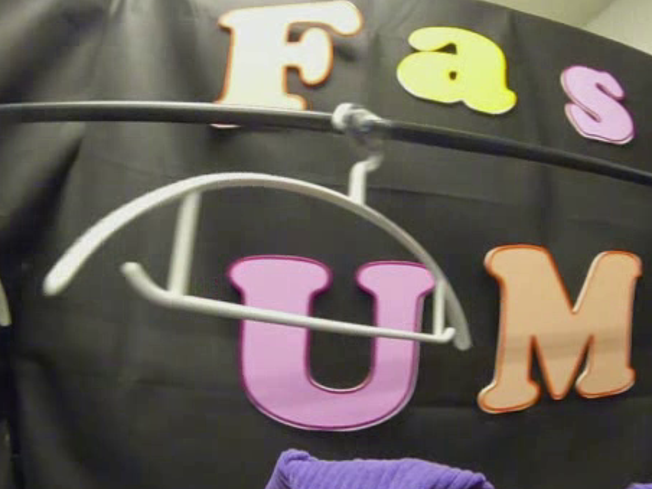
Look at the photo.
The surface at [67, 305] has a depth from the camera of 596 millimeters.
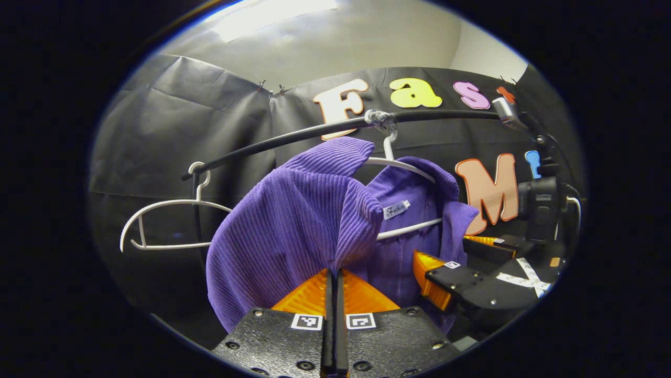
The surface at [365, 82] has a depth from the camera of 592 millimeters.
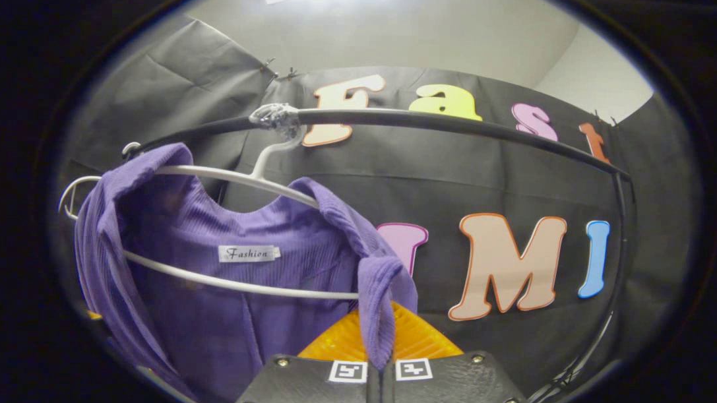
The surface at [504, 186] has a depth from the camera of 453 millimeters.
